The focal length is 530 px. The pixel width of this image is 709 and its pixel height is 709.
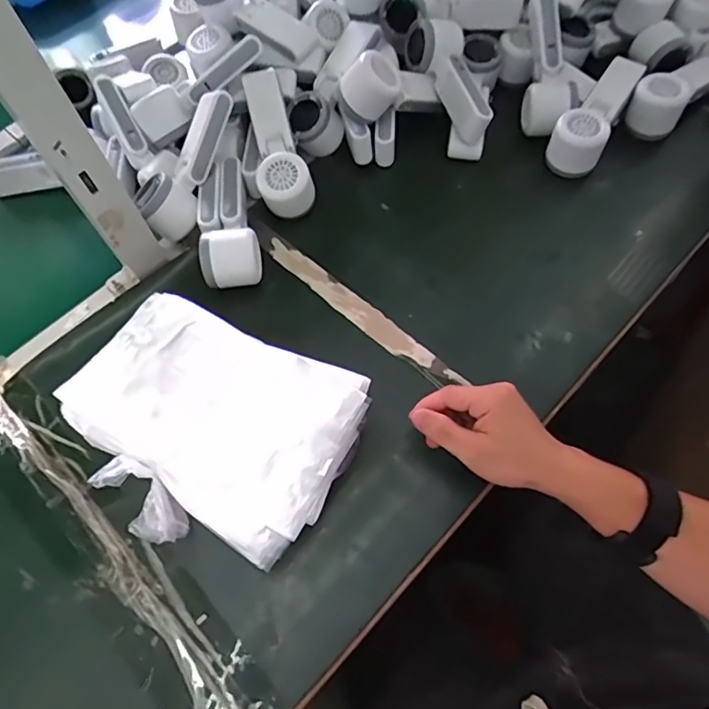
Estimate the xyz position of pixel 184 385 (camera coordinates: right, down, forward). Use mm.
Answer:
(-148, 27, 464)

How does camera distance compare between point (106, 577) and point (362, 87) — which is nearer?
point (106, 577)

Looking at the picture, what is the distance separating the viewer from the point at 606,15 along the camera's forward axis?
68.4cm

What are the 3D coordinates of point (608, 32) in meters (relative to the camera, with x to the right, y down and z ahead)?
(0.313, -0.397, 0.657)

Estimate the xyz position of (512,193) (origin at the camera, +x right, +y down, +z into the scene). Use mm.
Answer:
(181, -185, 612)

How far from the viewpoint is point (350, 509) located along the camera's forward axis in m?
0.46

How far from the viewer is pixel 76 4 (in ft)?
3.06

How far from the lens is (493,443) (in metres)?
0.42

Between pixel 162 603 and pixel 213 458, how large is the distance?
0.12m

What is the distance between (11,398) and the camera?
20.41 inches

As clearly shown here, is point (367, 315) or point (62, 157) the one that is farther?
point (367, 315)

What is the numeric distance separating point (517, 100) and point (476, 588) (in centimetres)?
61.9

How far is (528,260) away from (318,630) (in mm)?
419

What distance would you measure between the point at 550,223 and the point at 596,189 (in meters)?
0.07

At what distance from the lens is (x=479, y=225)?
59.8 cm

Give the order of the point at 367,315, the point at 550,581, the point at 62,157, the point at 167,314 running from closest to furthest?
1. the point at 62,157
2. the point at 167,314
3. the point at 367,315
4. the point at 550,581

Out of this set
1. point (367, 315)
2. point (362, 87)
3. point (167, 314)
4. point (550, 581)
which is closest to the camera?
point (167, 314)

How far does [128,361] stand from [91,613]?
0.21m

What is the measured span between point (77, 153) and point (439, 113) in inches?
15.90

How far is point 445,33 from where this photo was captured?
0.61 m

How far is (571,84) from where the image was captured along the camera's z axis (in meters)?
0.61

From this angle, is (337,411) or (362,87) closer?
(337,411)

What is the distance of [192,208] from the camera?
590 mm
